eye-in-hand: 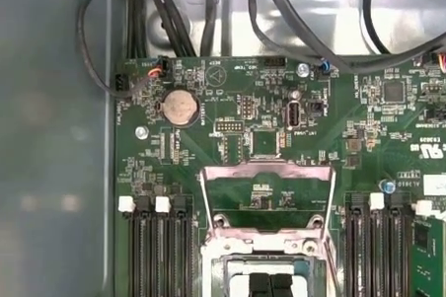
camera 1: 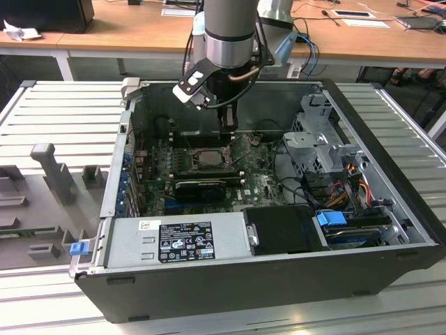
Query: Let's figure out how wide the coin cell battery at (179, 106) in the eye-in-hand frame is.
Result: Around 23mm across.
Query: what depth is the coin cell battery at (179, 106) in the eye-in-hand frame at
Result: 224mm or so.
